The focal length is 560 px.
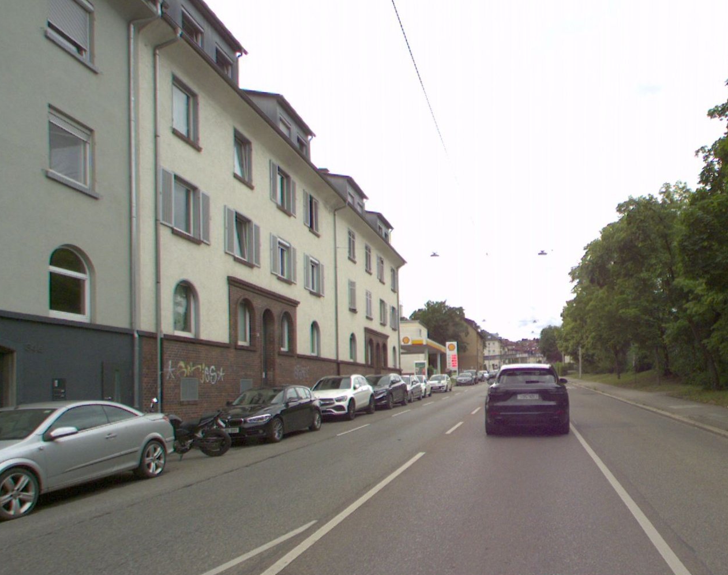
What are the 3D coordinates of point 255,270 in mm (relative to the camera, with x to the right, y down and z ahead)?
(-3851, -528, 24232)

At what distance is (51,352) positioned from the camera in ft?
48.0

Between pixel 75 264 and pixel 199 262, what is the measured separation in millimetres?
3448

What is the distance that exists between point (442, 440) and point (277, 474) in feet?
12.6

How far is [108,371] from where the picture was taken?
15.9m

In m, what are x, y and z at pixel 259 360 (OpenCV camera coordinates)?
(-3.76, 2.91, 23.67)

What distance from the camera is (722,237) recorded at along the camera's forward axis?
12.1 meters

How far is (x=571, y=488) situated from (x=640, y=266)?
17.5 meters

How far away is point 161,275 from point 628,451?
47.4 ft

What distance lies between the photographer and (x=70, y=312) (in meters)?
18.1

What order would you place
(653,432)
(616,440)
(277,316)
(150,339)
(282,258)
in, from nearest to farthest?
(616,440) < (653,432) < (150,339) < (277,316) < (282,258)

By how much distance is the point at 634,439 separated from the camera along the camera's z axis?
10.4m

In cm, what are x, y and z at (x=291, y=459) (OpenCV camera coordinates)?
(-129, 323, 1103)

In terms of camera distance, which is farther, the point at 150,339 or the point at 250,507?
the point at 150,339

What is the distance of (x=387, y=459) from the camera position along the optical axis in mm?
9998

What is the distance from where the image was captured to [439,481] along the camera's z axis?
7437 mm

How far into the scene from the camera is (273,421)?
14674mm

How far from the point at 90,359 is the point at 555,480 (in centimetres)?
1234

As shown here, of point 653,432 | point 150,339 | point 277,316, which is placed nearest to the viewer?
point 653,432

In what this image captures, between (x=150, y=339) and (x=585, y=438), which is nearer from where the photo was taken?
(x=585, y=438)

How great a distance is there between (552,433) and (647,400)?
36.2 ft

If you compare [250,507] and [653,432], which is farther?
[653,432]

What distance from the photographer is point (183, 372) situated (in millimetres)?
19084
